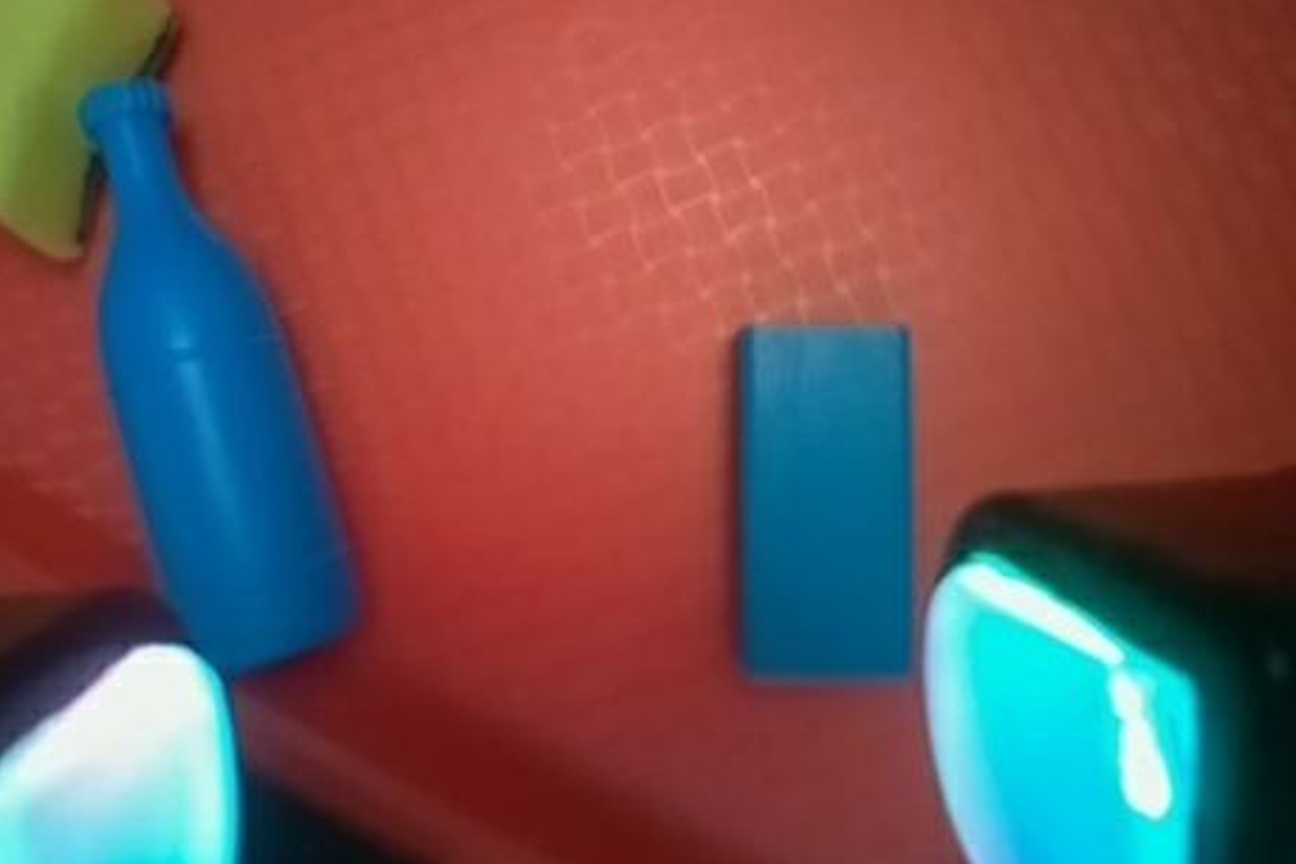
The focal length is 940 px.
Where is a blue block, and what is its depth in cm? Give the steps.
Location: (823, 501)
Edge pixels: (825, 326), (825, 681)
Span in the image = 681 - 326 = 355 px
Physical span ≈ 6.4 cm
Distance from the camera = focal length * physical span / span in the image = 940 * 6.4 / 355 = 16.9 cm
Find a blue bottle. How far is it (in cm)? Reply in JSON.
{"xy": [210, 399], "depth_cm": 16.4}
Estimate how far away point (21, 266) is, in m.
0.194
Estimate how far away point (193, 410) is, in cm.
16.2
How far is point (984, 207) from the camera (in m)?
0.185
